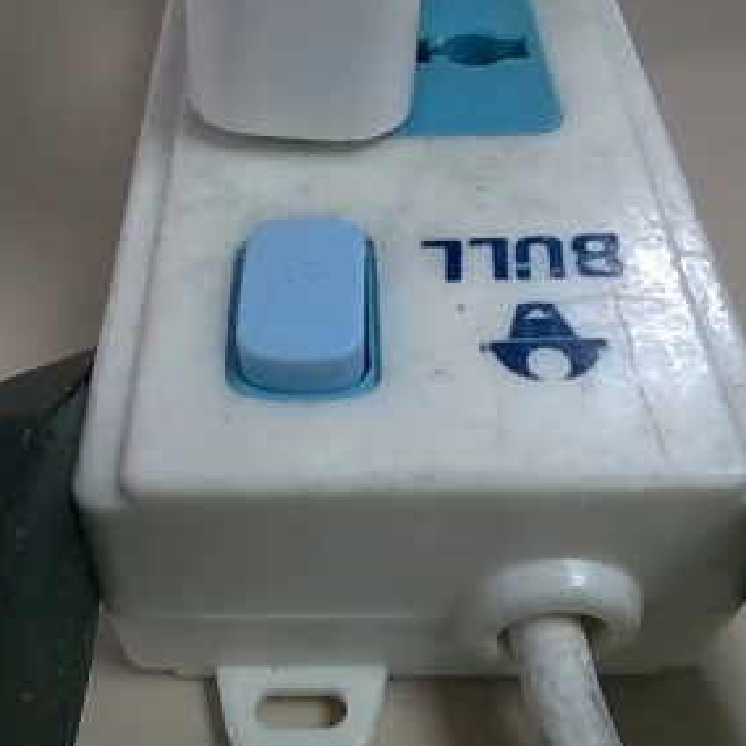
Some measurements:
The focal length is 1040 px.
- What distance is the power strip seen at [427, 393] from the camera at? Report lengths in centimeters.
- 8.4 cm, roughly.
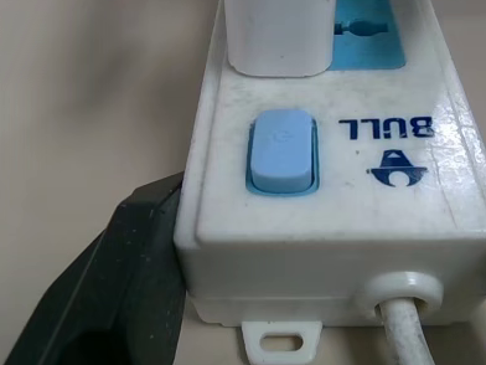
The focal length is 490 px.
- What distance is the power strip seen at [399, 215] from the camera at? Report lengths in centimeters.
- 8.1 cm, roughly.
